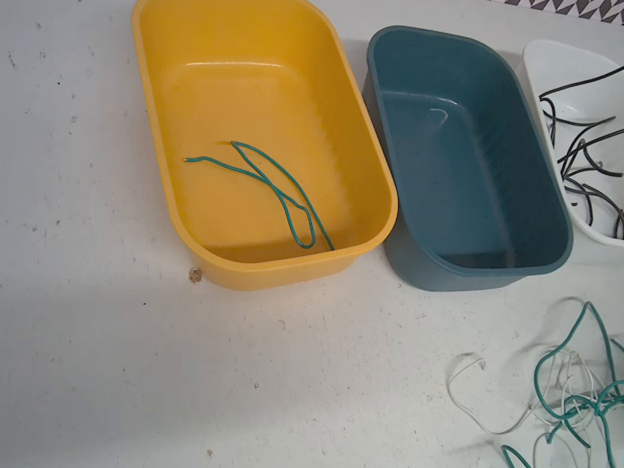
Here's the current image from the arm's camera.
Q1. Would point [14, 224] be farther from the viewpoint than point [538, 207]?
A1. no

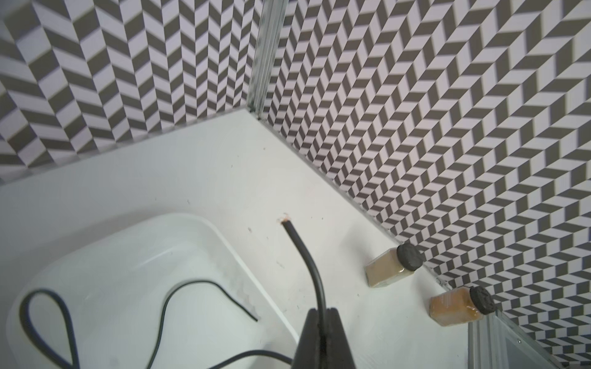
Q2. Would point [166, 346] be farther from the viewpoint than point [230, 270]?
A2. no

